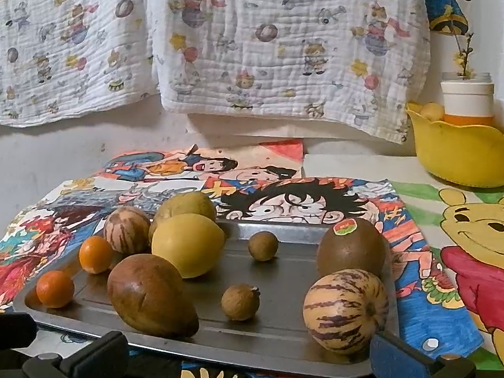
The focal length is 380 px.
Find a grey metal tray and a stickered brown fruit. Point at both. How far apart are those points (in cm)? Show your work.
Grey metal tray: pixel (285, 330), depth ≈ 25.5 cm
Stickered brown fruit: pixel (351, 246), depth ≈ 26.7 cm
Offset in the image plane ≈ 7.6 cm
Depth offset = 26.7 − 25.5 = 1.2 cm
Total distance = √(offset in the image plane² + depth offset²) = √(7.6² + 1.2²) = 7.7 cm
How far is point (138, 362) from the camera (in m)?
0.229
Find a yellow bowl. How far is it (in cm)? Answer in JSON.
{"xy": [470, 148], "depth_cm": 42.1}
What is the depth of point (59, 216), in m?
0.451
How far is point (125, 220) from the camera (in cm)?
35.5
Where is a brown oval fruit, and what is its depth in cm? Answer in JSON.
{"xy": [151, 295], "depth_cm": 23.1}
